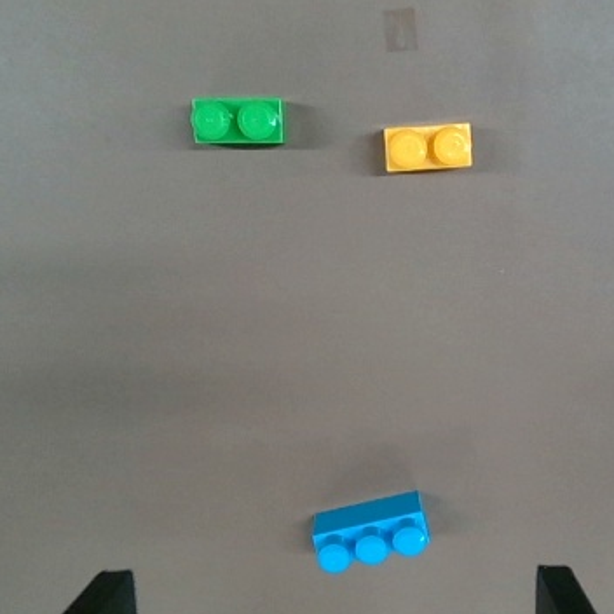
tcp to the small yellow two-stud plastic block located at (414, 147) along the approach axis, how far Around 33.4 cm forward.
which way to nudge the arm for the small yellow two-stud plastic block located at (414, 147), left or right Right, as far as I can tell.
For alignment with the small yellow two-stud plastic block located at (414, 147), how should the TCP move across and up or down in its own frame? Go 3.3 cm right and 16.1 cm up.
